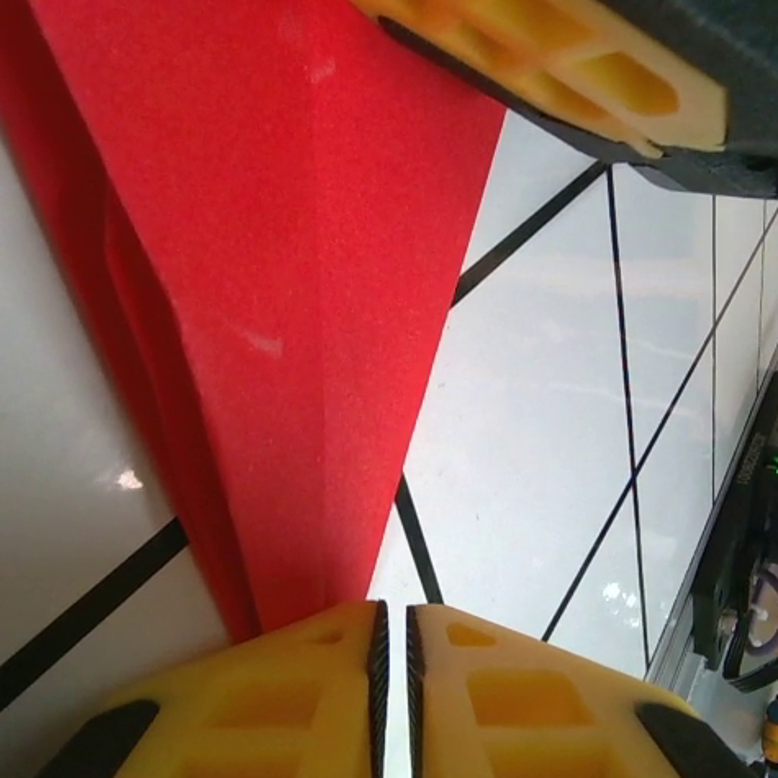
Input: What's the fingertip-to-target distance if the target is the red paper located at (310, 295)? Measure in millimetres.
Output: 50
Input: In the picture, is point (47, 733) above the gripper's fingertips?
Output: no
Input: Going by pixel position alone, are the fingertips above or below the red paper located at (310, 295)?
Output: below
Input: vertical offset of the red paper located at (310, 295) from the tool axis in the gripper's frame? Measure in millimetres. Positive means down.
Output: -47
